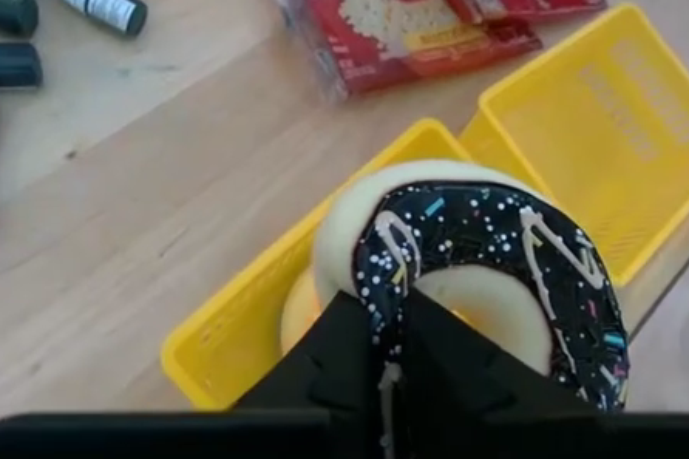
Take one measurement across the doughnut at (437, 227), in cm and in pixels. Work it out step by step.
Physical size ~ 6.6 cm
Edges: (315, 284), (610, 286)
Size in pixels = sqrt((610 - 315)**2 + (286 - 284)**2) = 295 px
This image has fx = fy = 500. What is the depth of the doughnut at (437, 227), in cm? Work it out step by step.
Depth = focal length * physical size / size in pixels = 500 * 6.6 / 295 = 11.2 cm
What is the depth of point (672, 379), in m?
0.305
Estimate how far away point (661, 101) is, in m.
0.313
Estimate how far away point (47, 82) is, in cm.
23.2
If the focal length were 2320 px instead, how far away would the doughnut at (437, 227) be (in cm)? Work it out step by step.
Depth = focal length * physical size / size in pixels = 2320 * 6.6 / 295 = 51.9 cm
